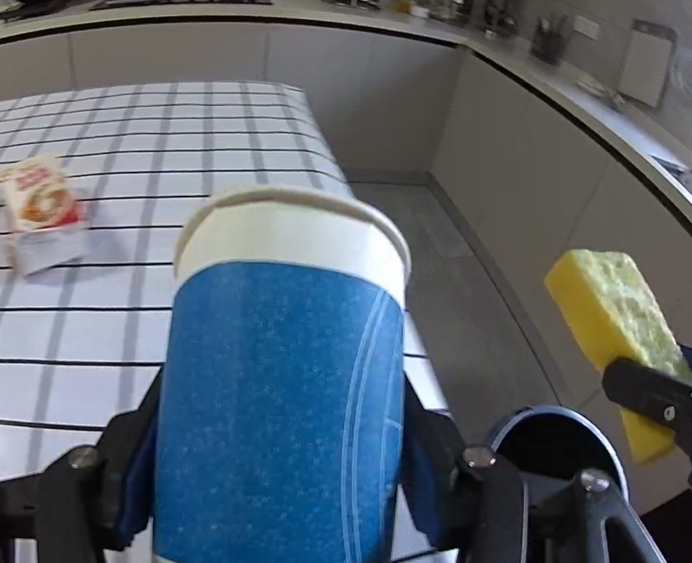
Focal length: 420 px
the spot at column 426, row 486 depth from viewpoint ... 0.076m
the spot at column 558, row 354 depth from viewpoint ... 1.299m
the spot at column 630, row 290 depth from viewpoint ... 0.165m
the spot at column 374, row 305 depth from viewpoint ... 0.084m
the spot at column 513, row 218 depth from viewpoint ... 1.492m
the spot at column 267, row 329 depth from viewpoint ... 0.071m
